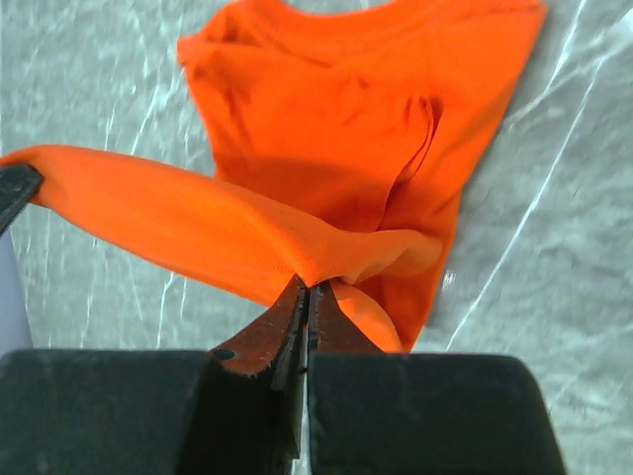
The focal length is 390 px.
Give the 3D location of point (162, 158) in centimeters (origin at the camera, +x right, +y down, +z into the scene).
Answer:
(-16.4, -7.8, 39.3)

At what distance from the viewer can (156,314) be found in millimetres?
448

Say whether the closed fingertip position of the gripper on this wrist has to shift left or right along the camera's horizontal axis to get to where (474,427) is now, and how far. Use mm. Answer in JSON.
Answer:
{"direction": "right", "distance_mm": 17}

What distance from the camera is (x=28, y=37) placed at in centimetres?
46.2

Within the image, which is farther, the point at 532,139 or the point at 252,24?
the point at 252,24

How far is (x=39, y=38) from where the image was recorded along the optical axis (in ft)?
1.484

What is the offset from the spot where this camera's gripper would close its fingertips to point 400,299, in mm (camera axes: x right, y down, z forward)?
(59, 27, 129)

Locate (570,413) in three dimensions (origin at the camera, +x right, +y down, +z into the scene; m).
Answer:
(0.164, 0.119, 0.257)

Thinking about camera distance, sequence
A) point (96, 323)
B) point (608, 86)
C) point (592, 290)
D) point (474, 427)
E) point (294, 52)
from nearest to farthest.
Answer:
point (474, 427) < point (608, 86) < point (592, 290) < point (294, 52) < point (96, 323)

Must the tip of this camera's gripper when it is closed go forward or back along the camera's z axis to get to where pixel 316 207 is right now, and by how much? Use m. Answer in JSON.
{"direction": "forward", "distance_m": 0.144}

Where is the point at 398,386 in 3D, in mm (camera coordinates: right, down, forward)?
(6, 12, 32)

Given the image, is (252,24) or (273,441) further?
(252,24)

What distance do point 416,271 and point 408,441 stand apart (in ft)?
0.799

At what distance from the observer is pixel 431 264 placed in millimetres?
267

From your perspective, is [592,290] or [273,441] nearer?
[273,441]

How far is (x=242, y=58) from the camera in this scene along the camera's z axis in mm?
299

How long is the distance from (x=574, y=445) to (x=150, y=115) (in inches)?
17.77

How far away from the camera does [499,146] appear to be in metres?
0.246

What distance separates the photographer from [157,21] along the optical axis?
0.360 metres

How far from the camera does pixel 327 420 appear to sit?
30 mm

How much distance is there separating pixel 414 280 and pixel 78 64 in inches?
16.98

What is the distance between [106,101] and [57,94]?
9.3cm

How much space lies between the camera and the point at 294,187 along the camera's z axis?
0.993 feet

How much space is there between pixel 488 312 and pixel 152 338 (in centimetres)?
37.9

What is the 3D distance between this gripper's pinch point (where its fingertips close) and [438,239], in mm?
142

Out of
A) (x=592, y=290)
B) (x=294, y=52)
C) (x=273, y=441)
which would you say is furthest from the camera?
(x=294, y=52)

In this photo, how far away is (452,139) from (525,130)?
0.044 metres
